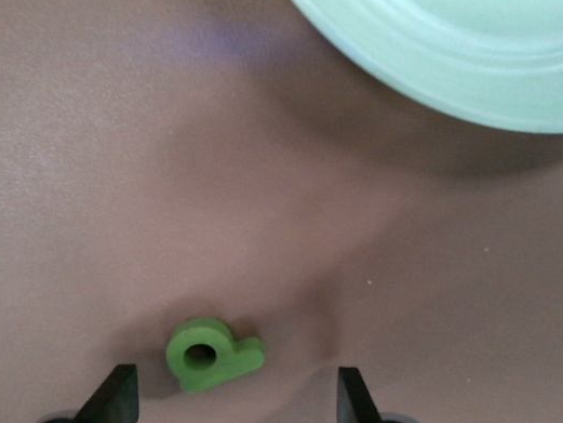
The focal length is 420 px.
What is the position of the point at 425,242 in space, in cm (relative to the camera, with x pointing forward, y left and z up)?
(15.0, -5.1, -1.1)

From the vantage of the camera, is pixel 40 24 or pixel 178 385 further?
pixel 178 385

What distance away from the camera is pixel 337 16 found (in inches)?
4.35

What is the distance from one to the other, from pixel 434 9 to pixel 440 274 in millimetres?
87

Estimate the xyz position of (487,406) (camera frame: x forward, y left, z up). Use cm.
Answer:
(16.6, -8.3, -7.8)

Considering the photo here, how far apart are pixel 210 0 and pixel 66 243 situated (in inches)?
3.63

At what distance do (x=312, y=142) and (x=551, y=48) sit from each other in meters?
0.08

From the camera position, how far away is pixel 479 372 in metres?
0.16

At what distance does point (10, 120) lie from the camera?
0.431 ft

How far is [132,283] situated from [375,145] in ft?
0.32

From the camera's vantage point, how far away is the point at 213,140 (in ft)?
0.45

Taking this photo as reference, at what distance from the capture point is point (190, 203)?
0.14 meters

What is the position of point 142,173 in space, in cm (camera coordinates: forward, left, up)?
(13.8, 4.6, 1.2)

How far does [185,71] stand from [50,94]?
43 millimetres

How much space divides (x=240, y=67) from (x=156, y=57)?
2.6cm

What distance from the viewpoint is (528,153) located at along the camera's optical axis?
0.15m

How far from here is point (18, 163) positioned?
13.4cm

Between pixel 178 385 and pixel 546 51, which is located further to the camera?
pixel 178 385

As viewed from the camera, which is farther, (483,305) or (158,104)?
(483,305)

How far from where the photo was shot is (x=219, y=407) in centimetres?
15.7

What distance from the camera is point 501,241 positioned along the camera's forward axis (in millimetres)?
152
